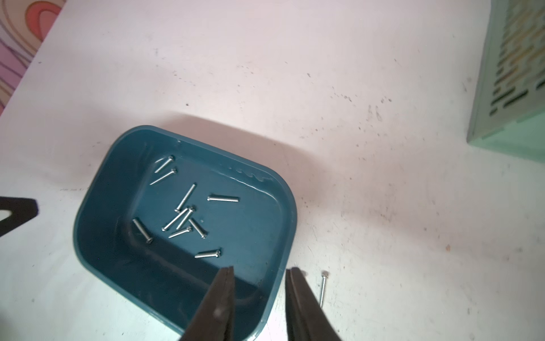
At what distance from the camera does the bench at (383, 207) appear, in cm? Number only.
23.4
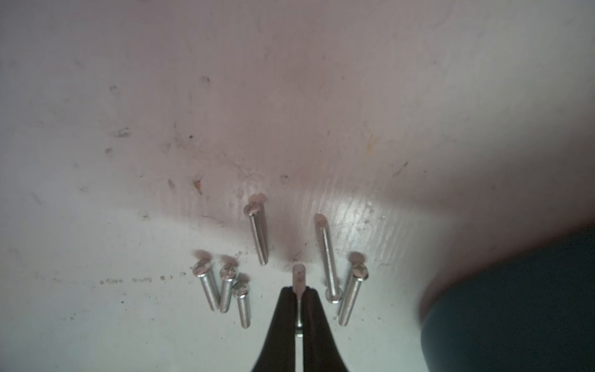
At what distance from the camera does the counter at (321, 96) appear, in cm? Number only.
7.7
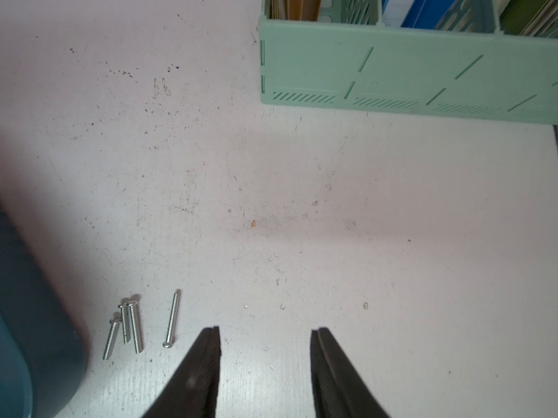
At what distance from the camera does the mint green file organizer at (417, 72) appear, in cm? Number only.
19.7
